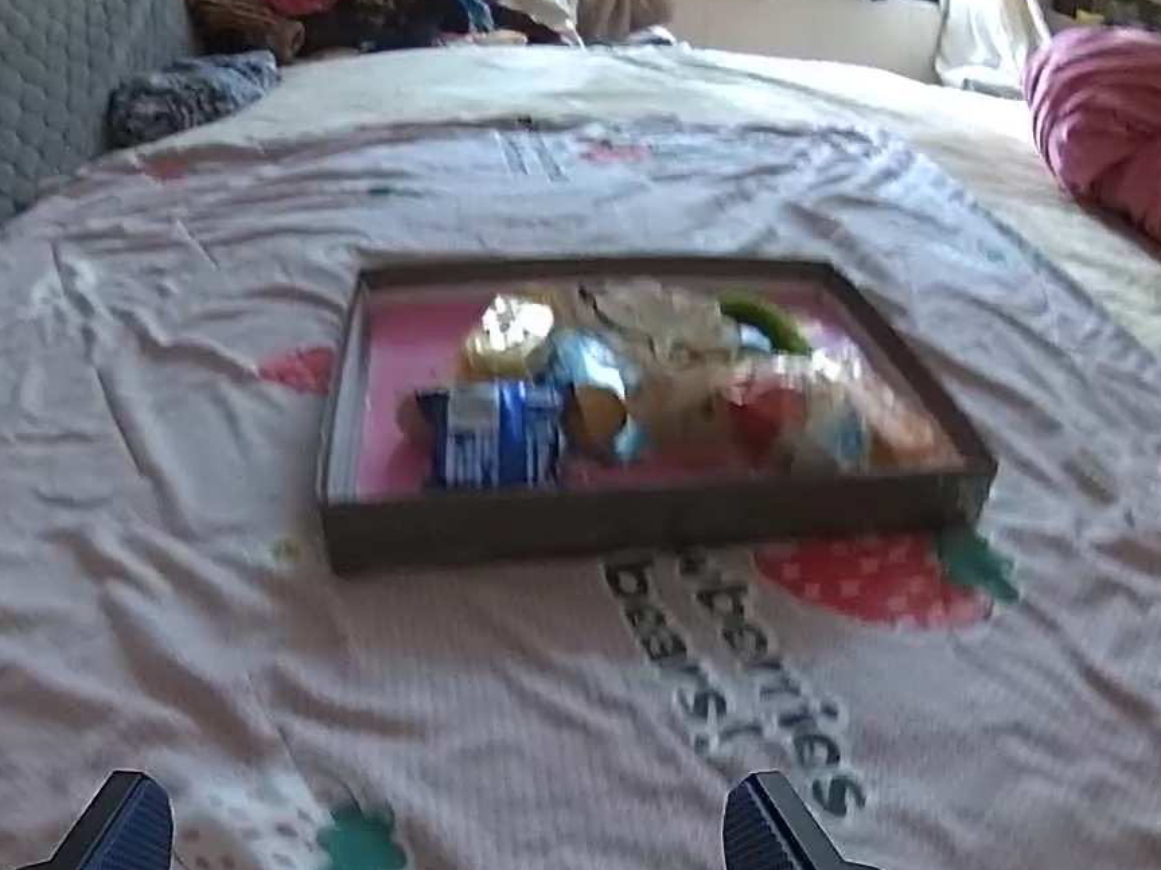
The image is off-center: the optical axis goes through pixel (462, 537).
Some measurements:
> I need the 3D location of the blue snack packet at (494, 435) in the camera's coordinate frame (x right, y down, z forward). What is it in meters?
(0.014, -0.047, 0.331)
